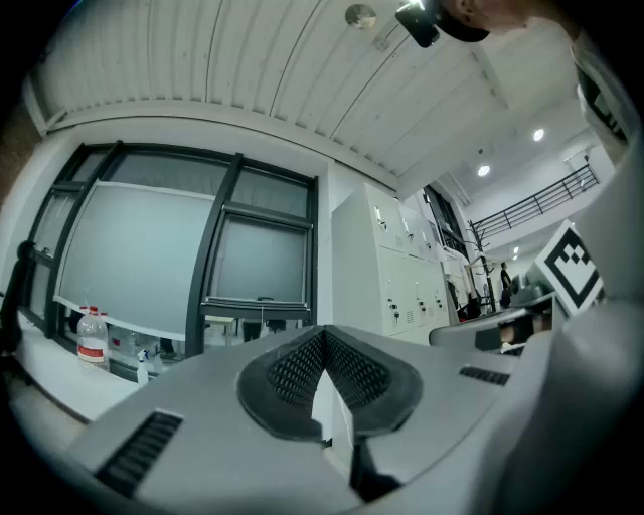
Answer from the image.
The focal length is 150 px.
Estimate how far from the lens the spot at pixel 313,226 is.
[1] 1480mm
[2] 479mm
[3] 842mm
[1]
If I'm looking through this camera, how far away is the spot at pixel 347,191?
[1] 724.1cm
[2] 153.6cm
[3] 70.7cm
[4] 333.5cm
[2]
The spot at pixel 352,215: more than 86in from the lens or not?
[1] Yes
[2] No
[2]
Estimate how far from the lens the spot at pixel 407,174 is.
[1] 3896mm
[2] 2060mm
[2]
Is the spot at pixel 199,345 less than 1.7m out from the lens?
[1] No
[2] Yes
[2]
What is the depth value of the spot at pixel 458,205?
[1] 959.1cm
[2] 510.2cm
[2]
